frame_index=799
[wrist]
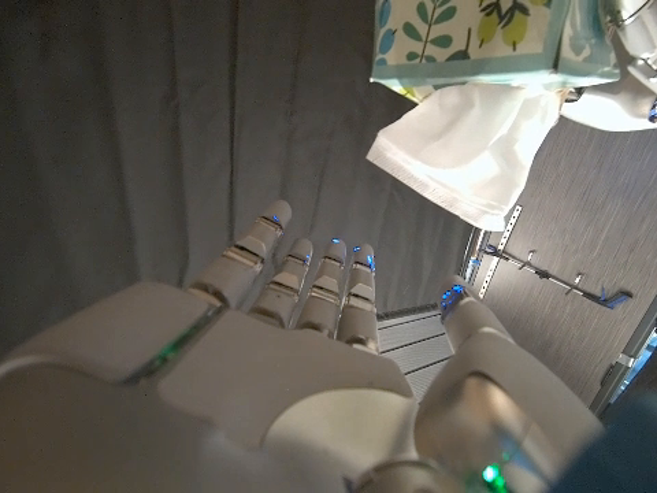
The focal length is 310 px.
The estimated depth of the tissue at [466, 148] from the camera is 6 inches.
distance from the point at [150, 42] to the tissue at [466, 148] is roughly 21 inches
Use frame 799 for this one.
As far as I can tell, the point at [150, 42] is 20 inches from the camera.
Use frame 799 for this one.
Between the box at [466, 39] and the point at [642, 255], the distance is 76 inches.
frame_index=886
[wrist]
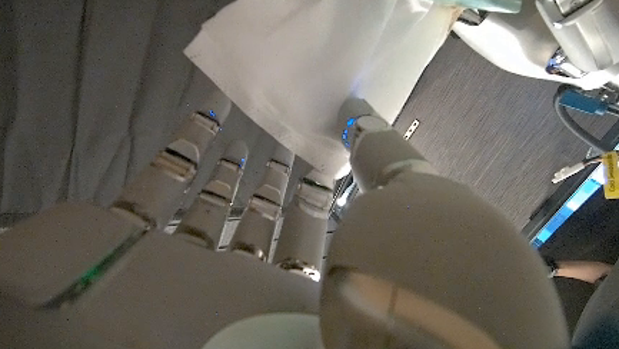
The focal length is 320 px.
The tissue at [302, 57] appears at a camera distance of 5 inches.
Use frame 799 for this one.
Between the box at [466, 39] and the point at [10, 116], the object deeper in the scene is the point at [10, 116].
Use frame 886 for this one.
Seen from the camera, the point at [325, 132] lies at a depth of 5 inches.
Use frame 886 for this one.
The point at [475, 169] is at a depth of 71 inches.
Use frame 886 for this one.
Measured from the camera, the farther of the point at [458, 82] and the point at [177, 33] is the point at [458, 82].
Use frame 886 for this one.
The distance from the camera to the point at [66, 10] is 18 inches.
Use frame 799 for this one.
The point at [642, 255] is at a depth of 53 inches.
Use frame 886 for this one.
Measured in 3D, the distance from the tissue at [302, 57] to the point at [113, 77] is 22 inches.
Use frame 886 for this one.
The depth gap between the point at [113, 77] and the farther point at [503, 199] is 48 inches.
